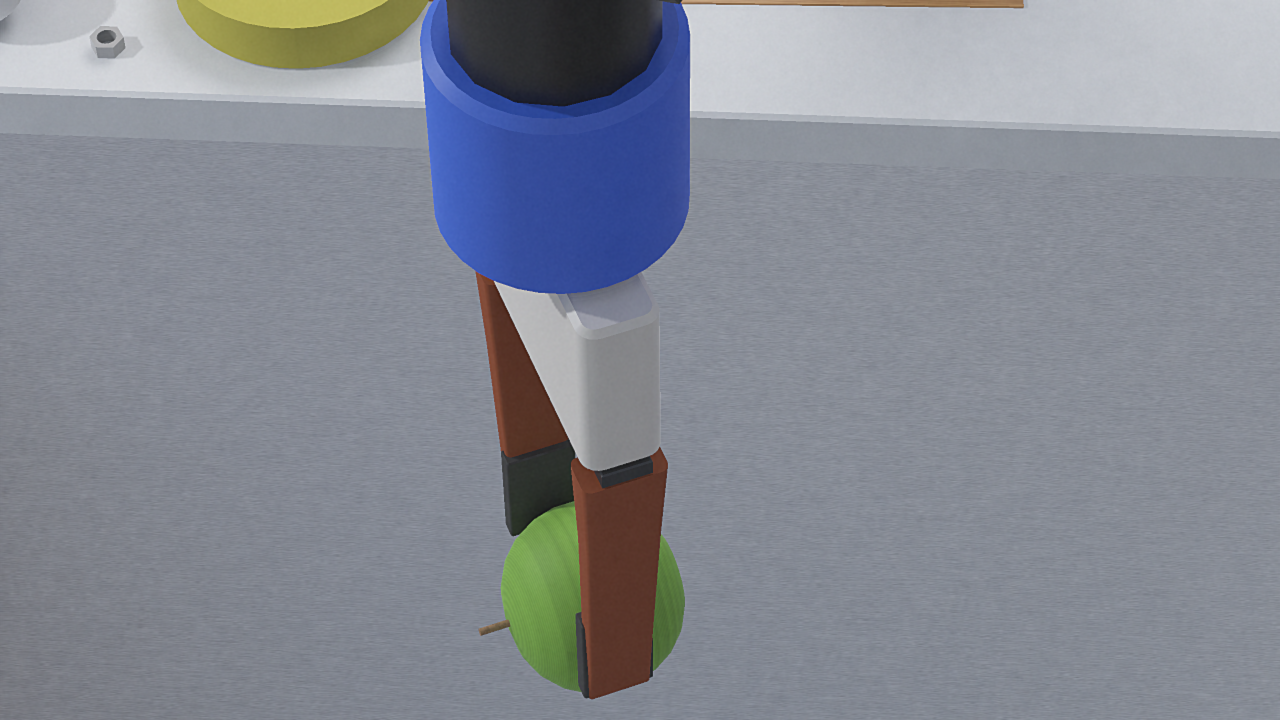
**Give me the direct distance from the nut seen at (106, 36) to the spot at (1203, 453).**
1.24 m

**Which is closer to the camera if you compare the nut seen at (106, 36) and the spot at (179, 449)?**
the nut seen at (106, 36)

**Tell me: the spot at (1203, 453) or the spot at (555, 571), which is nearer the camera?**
the spot at (555, 571)

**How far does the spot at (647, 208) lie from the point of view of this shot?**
0.89 m

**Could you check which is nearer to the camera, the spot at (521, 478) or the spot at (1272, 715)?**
the spot at (521, 478)

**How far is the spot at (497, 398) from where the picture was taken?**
1.04 m

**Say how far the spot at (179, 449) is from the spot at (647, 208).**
1.62 m

